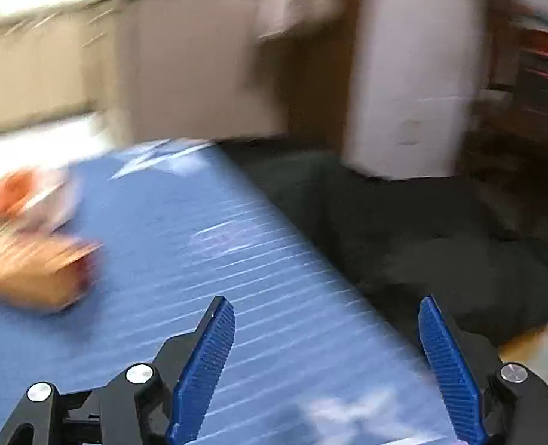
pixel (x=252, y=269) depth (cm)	27.8
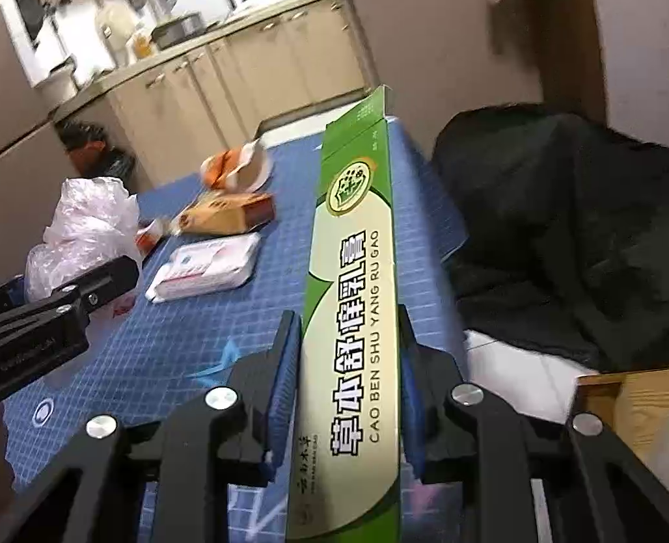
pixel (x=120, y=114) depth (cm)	108.2
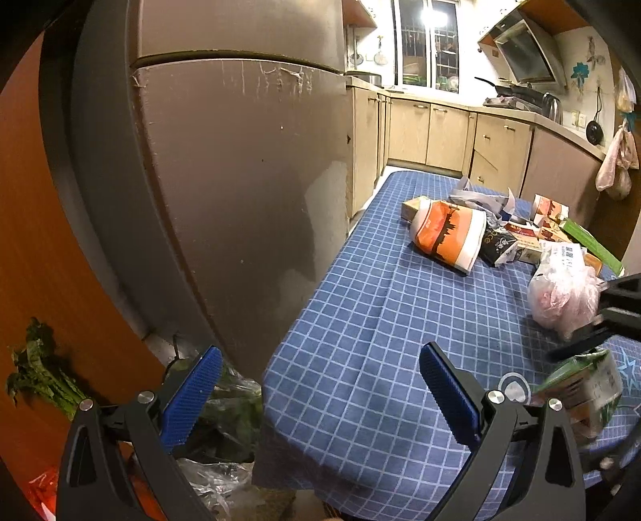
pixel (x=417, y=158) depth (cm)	213.4
